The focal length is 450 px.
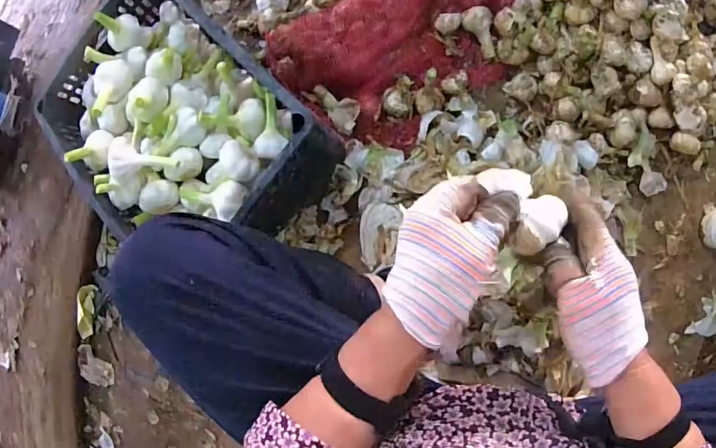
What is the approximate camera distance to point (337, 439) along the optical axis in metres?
0.306

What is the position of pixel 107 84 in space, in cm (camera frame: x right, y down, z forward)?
(-37.1, -19.4, 55.6)

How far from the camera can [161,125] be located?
0.578 m

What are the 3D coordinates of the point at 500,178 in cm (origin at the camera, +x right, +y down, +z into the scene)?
(10.6, -3.5, 32.5)

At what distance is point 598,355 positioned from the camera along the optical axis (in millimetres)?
289

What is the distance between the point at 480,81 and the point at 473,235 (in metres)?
0.495

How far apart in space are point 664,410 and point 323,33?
2.364 feet

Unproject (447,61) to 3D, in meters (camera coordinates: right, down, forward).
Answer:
(0.142, -0.274, 0.715)

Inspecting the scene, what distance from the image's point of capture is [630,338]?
0.922ft

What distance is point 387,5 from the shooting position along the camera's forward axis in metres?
0.679

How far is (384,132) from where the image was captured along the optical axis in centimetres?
72.9

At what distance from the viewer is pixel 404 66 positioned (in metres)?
0.701

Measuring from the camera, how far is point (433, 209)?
0.313 meters

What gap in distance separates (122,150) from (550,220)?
525 mm

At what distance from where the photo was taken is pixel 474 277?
0.299 m

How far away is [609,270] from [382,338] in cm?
17.2
